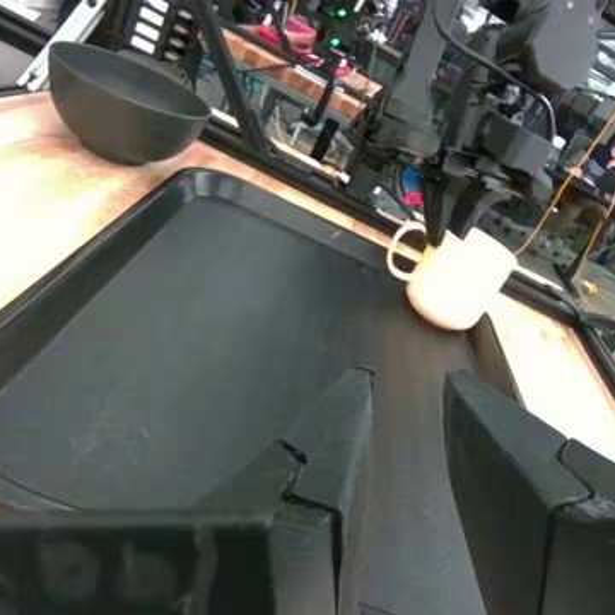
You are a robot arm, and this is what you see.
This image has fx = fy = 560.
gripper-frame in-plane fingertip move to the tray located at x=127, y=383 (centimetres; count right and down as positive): (-14.2, 9.3)
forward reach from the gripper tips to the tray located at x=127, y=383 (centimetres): 17.6
